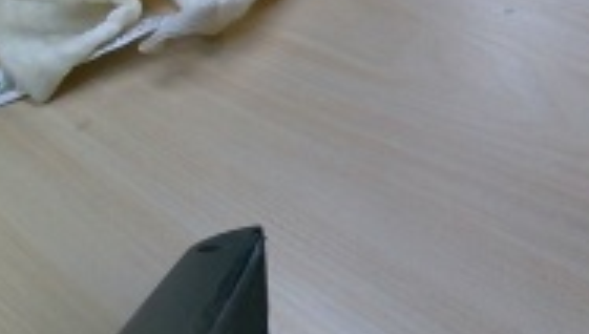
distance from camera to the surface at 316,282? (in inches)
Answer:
Around 7.1 inches.
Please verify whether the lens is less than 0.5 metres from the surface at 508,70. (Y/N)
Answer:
Y.
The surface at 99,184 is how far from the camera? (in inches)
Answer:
Around 9.3 inches.
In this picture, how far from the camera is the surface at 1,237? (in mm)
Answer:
Around 228 millimetres.
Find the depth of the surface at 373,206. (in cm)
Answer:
Around 19.6 centimetres.
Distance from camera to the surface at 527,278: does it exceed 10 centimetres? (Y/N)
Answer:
Y.
